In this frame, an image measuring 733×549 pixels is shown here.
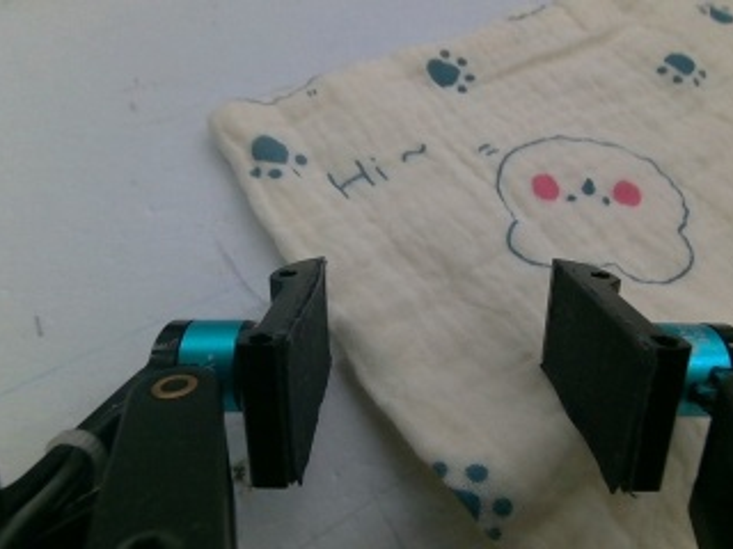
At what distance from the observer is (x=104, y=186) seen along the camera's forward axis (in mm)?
136

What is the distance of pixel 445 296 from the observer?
120mm

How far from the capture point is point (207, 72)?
0.161 m

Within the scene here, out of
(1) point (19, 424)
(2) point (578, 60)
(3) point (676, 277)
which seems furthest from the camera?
(2) point (578, 60)

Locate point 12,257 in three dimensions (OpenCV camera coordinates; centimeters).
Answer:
(-8.6, -0.4, 12.4)

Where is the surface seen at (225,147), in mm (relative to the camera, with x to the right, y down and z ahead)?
(-40, -36, 144)

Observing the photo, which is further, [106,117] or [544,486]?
[106,117]

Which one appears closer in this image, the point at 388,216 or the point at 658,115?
the point at 388,216

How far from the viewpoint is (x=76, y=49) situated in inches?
6.47

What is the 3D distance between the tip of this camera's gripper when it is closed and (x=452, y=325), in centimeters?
0.8

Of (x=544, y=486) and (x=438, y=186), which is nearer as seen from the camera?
(x=544, y=486)

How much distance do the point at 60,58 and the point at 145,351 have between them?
4.36 inches

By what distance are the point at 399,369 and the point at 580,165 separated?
0.280 feet

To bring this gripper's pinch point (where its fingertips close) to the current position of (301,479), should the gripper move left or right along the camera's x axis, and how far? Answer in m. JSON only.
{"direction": "left", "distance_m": 0.025}

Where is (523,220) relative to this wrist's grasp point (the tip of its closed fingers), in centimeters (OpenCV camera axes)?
(2.8, -2.2, 2.0)

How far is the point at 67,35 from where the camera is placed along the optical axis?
0.168 m

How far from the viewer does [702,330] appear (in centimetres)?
7.5

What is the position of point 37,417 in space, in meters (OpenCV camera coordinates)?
(-0.067, 0.029, 0.105)

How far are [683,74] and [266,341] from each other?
0.175 m

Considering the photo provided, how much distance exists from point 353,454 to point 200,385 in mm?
44

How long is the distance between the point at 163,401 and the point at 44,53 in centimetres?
15.2

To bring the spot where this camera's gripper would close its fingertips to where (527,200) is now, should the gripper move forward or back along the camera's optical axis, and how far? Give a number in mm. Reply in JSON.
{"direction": "forward", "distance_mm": 23}

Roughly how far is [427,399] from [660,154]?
11.2cm

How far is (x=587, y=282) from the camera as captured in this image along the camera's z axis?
83 millimetres

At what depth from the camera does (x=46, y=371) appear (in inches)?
4.31

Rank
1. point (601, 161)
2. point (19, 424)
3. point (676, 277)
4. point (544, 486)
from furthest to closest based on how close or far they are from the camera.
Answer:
point (601, 161) > point (676, 277) > point (19, 424) > point (544, 486)

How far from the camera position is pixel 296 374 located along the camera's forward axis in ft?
0.248
